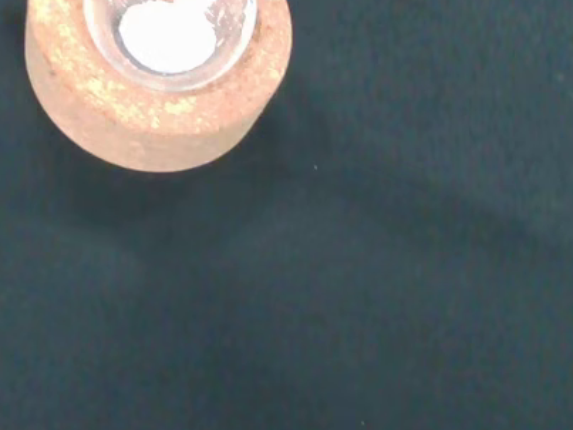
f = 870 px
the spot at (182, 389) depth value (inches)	9.9
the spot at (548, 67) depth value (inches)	13.3
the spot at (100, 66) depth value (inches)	9.6
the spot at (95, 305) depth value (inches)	9.9
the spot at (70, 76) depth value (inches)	9.4
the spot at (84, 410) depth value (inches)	9.4
